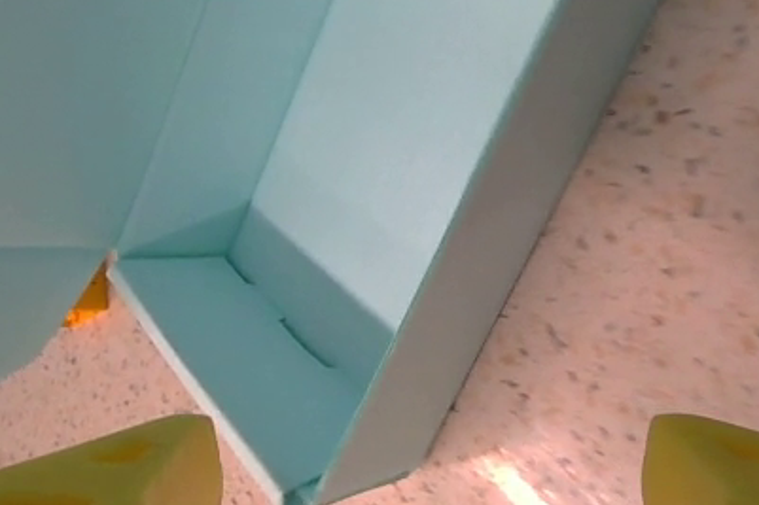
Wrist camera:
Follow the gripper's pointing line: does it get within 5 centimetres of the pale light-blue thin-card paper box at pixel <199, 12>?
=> no
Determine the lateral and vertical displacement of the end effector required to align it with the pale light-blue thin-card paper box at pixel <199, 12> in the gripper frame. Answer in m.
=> 0.060 metres to the left / 0.024 metres up
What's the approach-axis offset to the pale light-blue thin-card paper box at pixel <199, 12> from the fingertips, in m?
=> 0.128 metres
